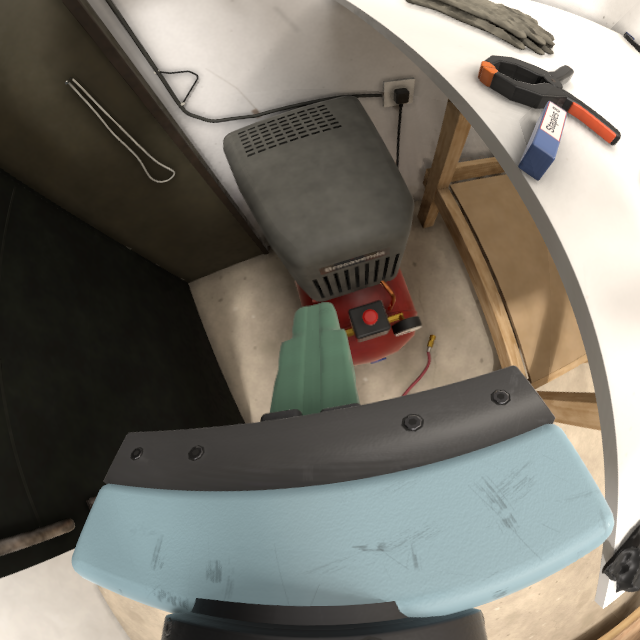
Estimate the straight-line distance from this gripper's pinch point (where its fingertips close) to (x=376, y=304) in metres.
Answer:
0.419

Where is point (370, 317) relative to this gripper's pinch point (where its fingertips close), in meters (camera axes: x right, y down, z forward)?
(0.091, -0.005, 0.364)

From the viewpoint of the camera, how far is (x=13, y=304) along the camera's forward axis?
0.310 m

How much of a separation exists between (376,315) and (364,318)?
0.073 ft

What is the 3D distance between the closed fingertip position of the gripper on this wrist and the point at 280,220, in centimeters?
33.0

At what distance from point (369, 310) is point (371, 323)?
0.024m

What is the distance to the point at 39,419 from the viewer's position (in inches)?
11.33

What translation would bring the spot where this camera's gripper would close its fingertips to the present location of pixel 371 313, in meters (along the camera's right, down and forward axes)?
(0.093, -0.012, 0.365)

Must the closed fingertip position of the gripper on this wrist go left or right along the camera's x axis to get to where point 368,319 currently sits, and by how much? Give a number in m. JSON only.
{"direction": "right", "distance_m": 0.087}

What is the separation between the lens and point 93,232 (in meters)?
0.630

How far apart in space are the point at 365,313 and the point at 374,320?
0.020 metres

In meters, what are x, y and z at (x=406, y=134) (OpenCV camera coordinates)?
(0.254, -0.545, 0.721)

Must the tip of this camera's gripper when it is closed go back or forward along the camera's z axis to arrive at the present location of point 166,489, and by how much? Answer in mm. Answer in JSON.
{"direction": "back", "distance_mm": 99}

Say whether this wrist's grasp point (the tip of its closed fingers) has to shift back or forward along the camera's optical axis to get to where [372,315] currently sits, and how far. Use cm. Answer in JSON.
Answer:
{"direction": "forward", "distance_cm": 36.4}

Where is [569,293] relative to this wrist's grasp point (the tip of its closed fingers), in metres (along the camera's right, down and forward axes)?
(0.181, -0.020, 0.006)

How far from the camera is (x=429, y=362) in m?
0.975

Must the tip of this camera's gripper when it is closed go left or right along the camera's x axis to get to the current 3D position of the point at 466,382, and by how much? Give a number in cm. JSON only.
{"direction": "right", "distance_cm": 3.5}

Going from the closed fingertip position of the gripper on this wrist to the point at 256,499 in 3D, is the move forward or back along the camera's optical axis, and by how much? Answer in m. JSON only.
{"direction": "back", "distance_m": 0.105}

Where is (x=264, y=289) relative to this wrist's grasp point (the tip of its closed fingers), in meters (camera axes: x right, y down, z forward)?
(-0.215, -0.119, 0.975)

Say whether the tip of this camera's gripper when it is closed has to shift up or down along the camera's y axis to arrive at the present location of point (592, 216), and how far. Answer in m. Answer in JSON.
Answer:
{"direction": "up", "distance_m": 0.082}
